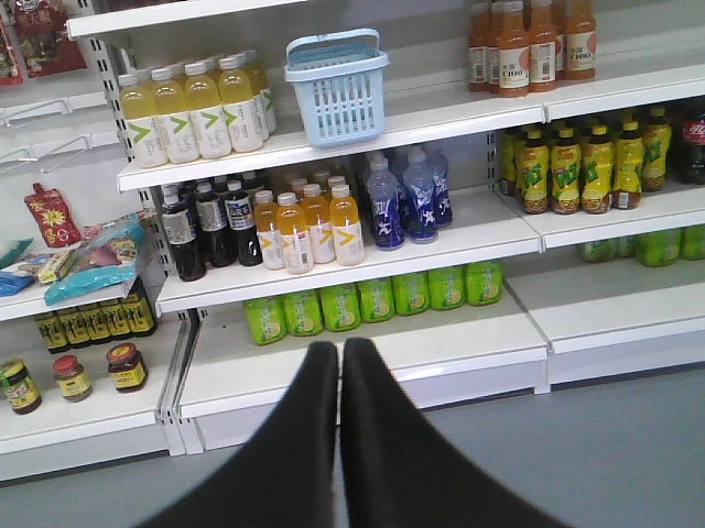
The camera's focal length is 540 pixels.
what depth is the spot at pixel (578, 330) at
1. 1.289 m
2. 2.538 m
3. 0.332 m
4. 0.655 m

1.

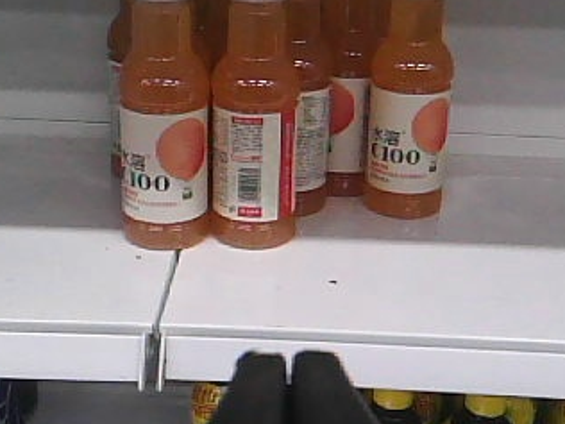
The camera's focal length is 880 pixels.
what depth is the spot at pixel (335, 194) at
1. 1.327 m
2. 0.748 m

2.

